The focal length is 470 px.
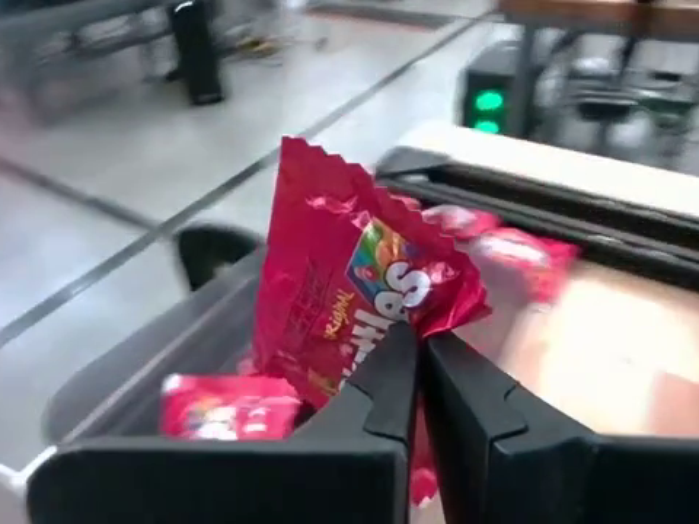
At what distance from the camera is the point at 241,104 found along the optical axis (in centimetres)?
303.4

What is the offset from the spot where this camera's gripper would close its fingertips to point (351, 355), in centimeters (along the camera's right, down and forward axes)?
(-1.6, 0.3, 0.8)

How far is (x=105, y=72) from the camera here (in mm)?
3583

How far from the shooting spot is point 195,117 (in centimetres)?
291.1

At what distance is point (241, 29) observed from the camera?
4088mm

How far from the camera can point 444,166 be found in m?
0.456

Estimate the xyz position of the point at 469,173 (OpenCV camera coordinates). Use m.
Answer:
(0.116, -0.084, 0.446)

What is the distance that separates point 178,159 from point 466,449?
103.57 inches

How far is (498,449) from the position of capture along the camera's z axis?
56 mm

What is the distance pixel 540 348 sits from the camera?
302 mm

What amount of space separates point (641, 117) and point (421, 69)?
68.82 inches

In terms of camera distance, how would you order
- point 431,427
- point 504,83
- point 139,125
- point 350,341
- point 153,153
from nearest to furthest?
1. point 431,427
2. point 350,341
3. point 504,83
4. point 153,153
5. point 139,125

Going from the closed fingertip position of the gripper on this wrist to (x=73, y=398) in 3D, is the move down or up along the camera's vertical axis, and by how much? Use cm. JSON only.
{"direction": "down", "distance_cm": 3.6}

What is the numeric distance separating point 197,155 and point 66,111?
1175mm

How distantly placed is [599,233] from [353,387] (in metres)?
0.361

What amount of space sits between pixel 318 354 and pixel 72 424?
131mm

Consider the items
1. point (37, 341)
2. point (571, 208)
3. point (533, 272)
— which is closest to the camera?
point (533, 272)

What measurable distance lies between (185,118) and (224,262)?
111.33 inches

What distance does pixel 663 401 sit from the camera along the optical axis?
26.4 cm

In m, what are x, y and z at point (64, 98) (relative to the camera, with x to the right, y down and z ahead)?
(-1.866, -1.077, 3.210)

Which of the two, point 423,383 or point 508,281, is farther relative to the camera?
point 508,281

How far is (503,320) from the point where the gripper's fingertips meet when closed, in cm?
16.7

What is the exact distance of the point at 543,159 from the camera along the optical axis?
1.553 ft

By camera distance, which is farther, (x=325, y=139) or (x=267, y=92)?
(x=267, y=92)

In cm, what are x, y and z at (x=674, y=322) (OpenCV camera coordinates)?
(22.5, 4.2, 30.9)

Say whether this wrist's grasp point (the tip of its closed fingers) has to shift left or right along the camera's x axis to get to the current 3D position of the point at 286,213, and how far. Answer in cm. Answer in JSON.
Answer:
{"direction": "left", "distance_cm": 3.3}
